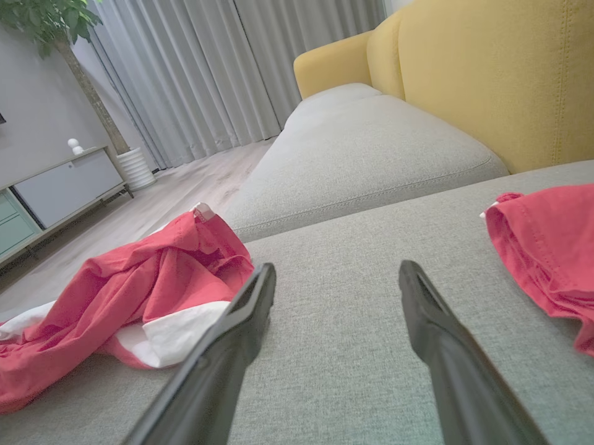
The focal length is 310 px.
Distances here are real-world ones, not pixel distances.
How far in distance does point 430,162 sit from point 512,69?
0.187 meters

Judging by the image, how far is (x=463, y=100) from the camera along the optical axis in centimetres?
67.7

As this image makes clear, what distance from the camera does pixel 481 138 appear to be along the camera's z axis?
23.83 inches

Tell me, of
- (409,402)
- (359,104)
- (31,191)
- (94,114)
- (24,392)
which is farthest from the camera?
(94,114)

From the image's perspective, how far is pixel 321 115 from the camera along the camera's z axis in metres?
1.218

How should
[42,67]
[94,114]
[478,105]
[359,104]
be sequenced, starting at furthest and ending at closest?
[94,114], [42,67], [359,104], [478,105]

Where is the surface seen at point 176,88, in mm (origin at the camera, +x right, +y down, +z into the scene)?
(-1281, -1426, 3529)

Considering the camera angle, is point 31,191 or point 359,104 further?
point 31,191

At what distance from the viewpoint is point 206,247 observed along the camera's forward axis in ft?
0.908

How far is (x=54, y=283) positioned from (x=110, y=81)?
2.708 meters

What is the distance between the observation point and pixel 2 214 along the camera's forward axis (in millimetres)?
1895

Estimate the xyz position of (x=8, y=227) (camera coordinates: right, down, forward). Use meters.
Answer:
(-1.673, 0.033, 1.907)

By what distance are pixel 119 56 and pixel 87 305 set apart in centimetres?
401.1

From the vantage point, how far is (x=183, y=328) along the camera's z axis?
20.8 cm

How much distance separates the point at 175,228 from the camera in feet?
0.856

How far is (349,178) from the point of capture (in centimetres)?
54.8

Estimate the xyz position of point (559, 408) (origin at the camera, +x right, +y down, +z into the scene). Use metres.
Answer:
(0.115, 0.082, 0.113)

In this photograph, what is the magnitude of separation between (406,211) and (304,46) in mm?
3359

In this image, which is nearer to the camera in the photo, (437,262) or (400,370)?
(400,370)

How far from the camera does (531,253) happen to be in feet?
0.493

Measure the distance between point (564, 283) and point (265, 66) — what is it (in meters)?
3.607

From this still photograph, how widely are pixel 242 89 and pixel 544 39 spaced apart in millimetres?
3371

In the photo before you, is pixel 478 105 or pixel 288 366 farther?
pixel 478 105
